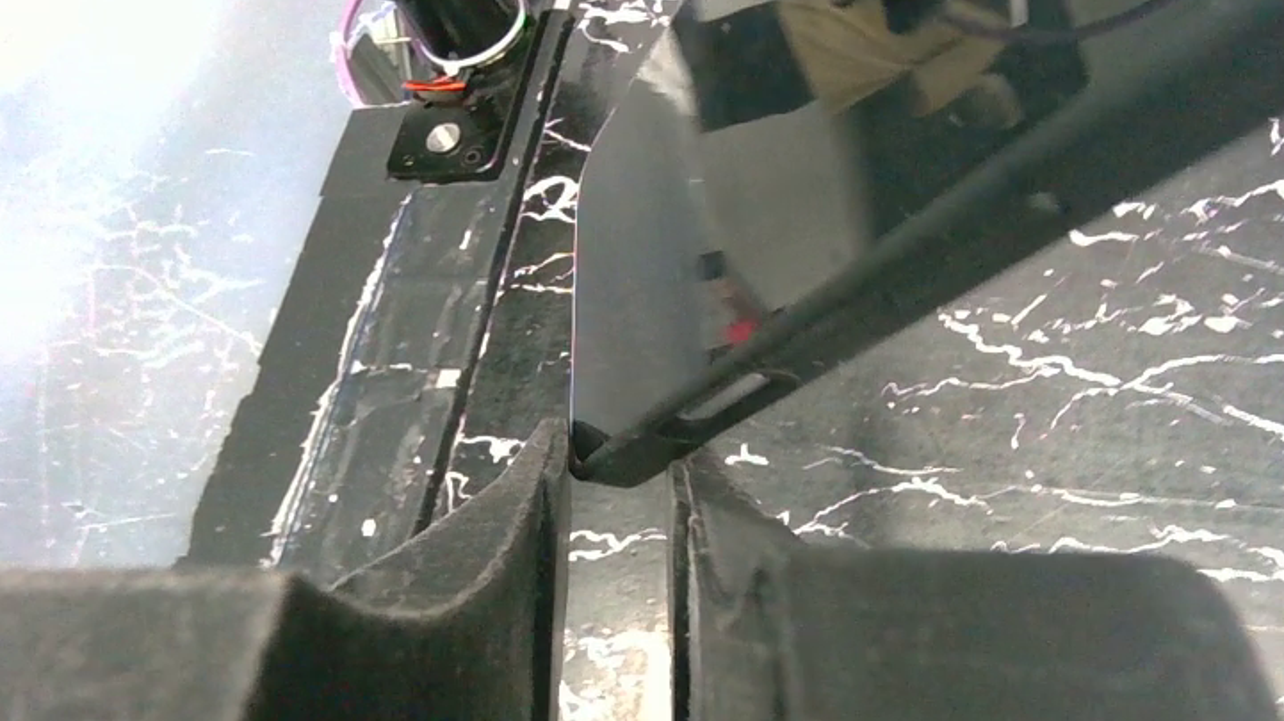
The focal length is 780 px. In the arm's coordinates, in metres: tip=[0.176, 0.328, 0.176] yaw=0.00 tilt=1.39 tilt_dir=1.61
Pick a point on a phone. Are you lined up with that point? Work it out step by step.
Phone: pixel (859, 148)
Where the gripper would land, going straight down: (744, 597)
Offset right in the image: about 0.046 m
Offset up in the image: about -0.006 m (measured parallel to the ground, though from here the point appears above the landing spot)
Image right, in the arm's axes = (cos(yaw), sin(yaw)) = (cos(0.00), sin(0.00)) = (1.000, 0.000)
Image up, in the arm's axes = (-sin(yaw), cos(yaw)) = (0.000, 1.000)
Move = offset right * image right + offset up * image up = 0.046 * (1.000, 0.000) + (-0.006) * (0.000, 1.000) = (0.046, -0.006) m
Goal = tip + move = (0.176, 0.328) + (0.046, -0.006) = (0.222, 0.322) m
Distance to move = sqrt(0.046^2 + (-0.006)^2) = 0.046 m
Lined up (within 0.02 m)? 0.046 >= 0.02, so no
